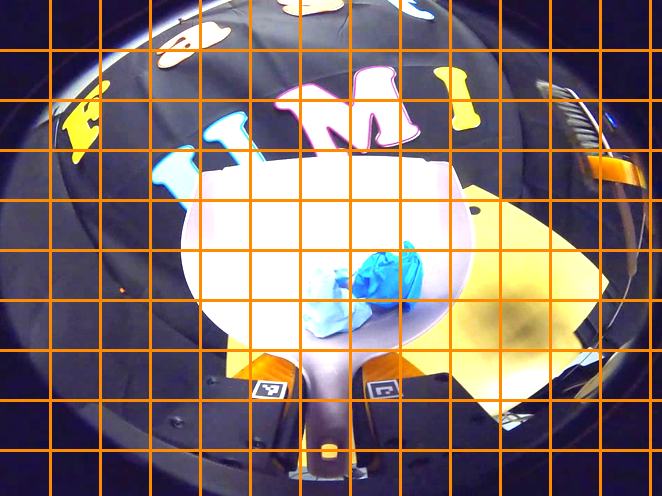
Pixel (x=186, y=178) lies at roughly 0.422 metres from the camera.
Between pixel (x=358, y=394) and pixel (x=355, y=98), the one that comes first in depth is pixel (x=358, y=394).
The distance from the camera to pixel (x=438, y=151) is 0.478 metres.
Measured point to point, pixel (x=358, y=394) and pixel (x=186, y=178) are 0.569 metres apart.
